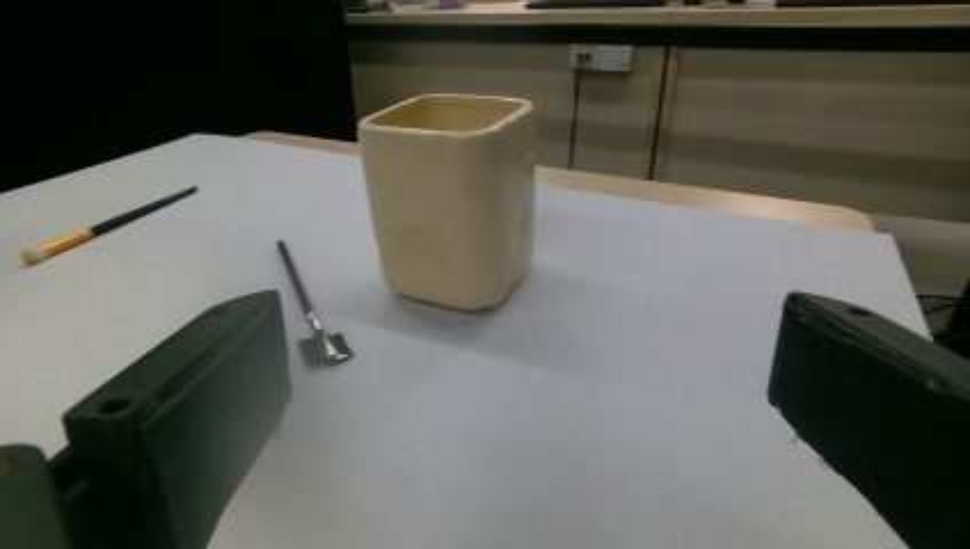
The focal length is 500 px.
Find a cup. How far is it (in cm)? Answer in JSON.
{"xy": [454, 207], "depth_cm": 25.6}
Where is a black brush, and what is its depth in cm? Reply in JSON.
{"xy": [305, 307], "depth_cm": 30.4}
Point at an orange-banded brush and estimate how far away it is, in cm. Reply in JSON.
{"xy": [101, 227], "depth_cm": 42.0}
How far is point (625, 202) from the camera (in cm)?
42.7
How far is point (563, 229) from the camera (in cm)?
38.7
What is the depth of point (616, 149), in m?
1.492
